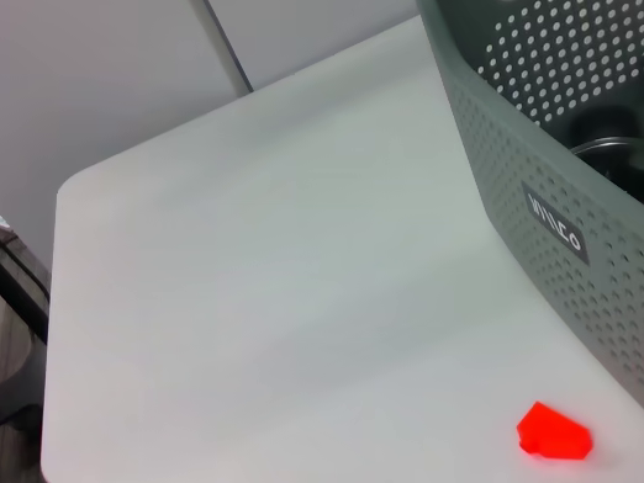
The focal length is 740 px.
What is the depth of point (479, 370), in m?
0.429
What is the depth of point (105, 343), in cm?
56.3
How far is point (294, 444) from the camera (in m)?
0.434
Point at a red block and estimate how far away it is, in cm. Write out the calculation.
Location: (554, 430)
Edges: (543, 457), (566, 416)
Apparent size = sqrt((566 - 543)^2 + (457 - 416)^2) = 47 px
Actual size: about 2.3 cm
Distance = focal length * actual size / apparent size = 740 * 2.3 / 47 = 36.2 cm
